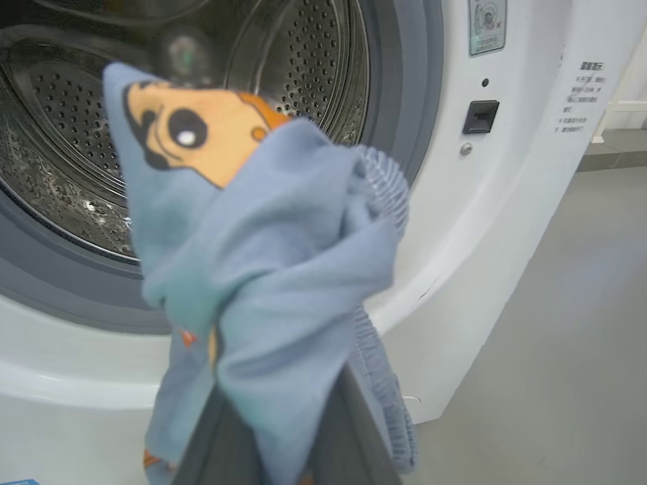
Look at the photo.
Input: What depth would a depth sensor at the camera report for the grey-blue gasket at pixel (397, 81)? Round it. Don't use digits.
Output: twenty centimetres
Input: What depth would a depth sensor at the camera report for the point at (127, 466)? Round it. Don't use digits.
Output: thirty-three centimetres
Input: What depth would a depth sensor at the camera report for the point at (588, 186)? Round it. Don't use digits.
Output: one hundred twenty-three centimetres
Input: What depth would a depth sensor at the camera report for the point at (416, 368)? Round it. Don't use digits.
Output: thirty-eight centimetres
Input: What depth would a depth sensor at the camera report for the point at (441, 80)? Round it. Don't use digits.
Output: twenty centimetres
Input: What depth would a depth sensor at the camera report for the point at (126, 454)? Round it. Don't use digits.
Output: thirty-one centimetres
